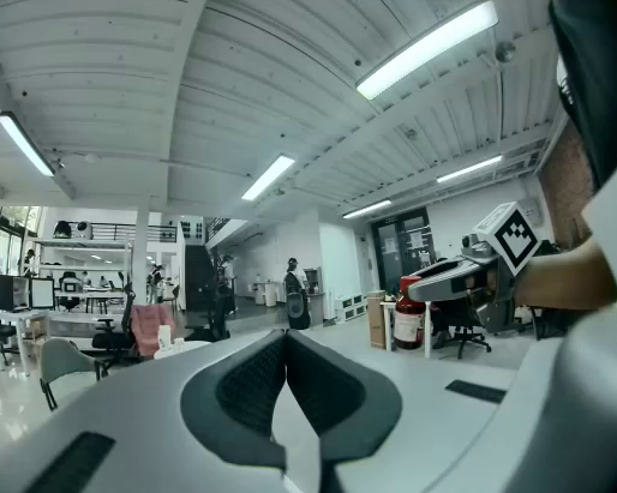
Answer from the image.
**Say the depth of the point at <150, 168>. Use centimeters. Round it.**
I'd say 198 cm.

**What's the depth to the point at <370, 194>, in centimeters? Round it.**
Close to 421 cm.

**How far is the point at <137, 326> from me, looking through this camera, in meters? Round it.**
Roughly 1.79 m.

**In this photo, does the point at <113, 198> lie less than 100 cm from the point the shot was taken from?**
Nope

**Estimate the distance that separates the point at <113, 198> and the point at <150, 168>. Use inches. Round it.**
Roughly 56 in.

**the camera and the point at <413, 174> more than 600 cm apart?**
Nope

